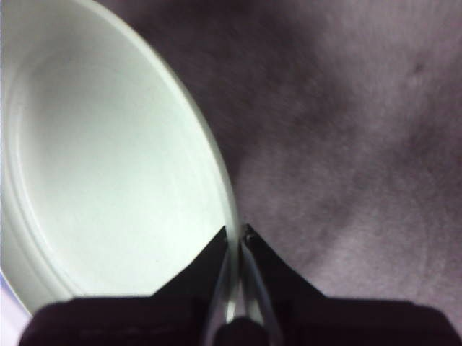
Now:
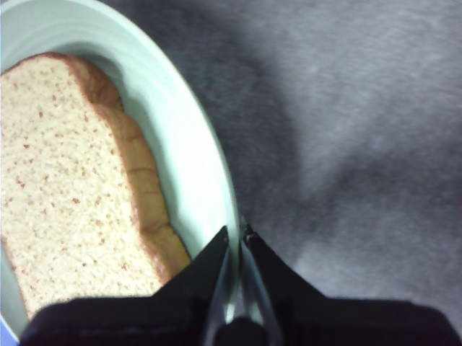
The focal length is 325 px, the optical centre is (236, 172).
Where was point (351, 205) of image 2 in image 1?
[287, 152]
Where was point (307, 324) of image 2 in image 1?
on the gripper
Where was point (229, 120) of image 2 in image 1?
[203, 95]
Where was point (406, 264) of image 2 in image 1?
[324, 191]
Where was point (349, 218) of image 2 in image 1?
[286, 162]
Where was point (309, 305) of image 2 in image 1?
on the gripper
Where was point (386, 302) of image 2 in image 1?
on the gripper
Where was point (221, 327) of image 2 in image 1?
on the gripper
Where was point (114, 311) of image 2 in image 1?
on the gripper
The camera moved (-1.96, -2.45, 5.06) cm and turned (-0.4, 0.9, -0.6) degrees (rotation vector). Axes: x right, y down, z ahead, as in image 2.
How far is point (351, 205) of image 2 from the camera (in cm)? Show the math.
In image 1: (287, 152)
Lens distortion: small
Corrected for the turn = (287, 152) rotated by (0.4, -0.9, 0.6) degrees = (282, 150)
Parallax in x = 282 − 351 = -69 px
Pixels from centre = 282 − 236 = 46 px
Depth = (focal length × move right − pixels from centre × move ahead) ÷ parallax = (325 × (-1.96) − 46 × 5.06) ÷ (-69) = (-637 − 232.76) ÷ (-69) = -869.76 ÷ (-69) = 12.6 cm
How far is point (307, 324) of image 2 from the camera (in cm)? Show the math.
In image 1: it moves with the camera, so can't triangulate
Depth ≈ 5.3 cm
